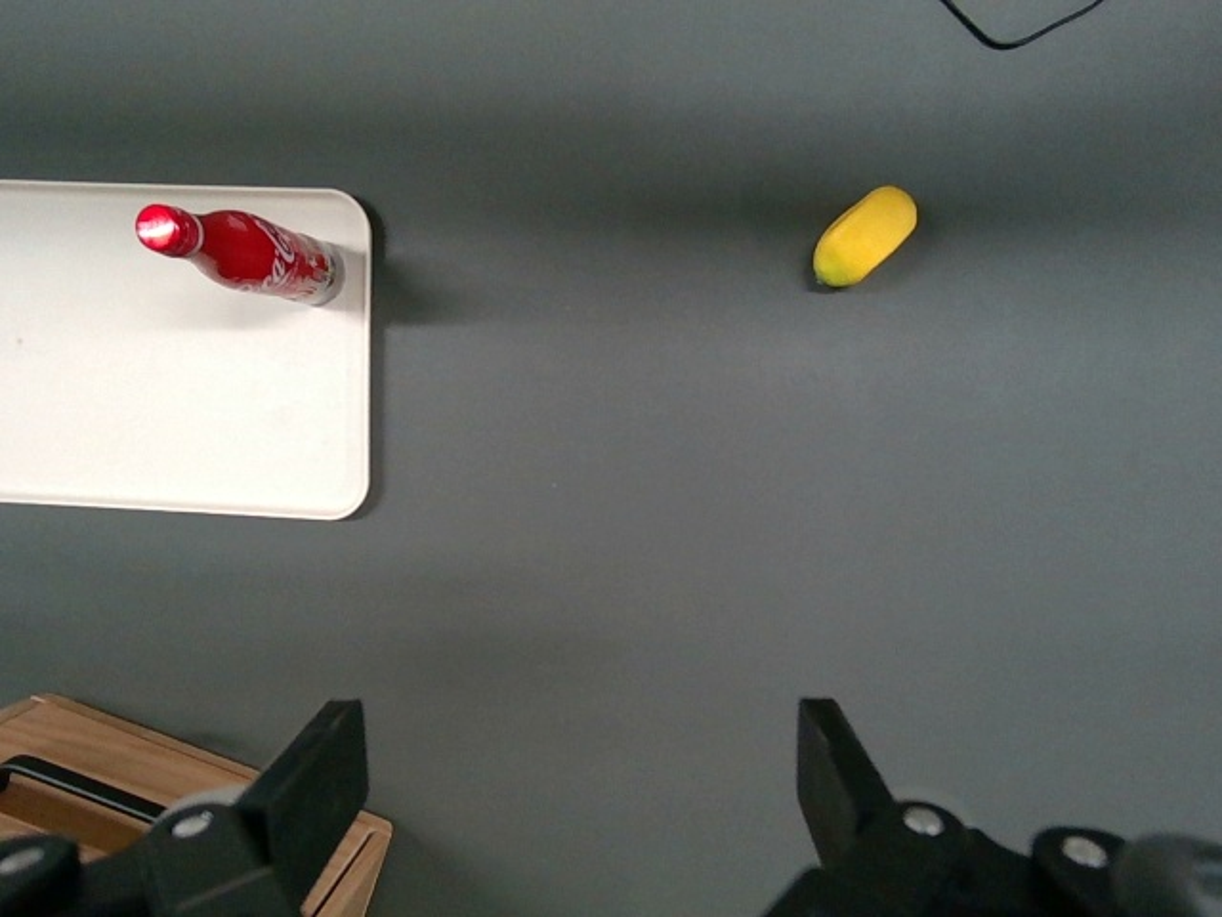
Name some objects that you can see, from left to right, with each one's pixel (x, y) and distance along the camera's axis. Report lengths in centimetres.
wooden box: [75, 736], 59.9 cm
white tray: [130, 379], 61.0 cm
red bottle: [235, 249], 45.6 cm
yellow mango: [869, 232], 53.2 cm

